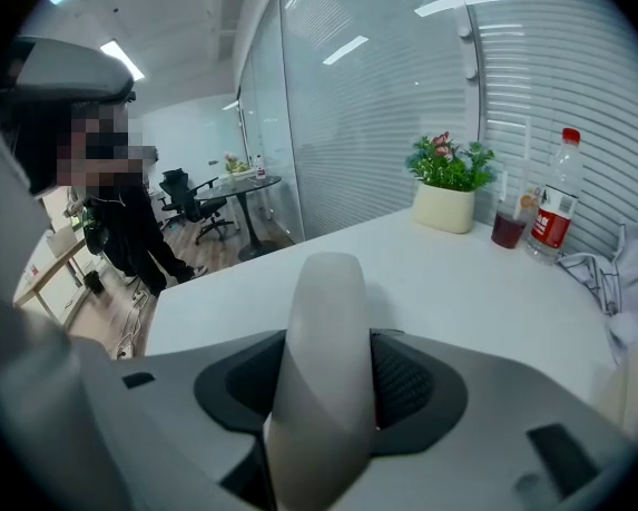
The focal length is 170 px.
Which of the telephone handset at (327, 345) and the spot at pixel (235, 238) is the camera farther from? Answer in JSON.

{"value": "spot at pixel (235, 238)"}

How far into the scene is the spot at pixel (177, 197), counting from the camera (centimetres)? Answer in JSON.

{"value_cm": 192.2}

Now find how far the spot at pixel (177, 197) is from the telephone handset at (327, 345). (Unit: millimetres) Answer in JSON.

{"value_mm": 2866}

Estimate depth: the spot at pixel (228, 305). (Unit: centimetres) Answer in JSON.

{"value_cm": 16.9}

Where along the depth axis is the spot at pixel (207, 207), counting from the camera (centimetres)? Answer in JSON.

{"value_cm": 191.6}

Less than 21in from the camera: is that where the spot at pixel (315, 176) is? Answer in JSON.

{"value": false}

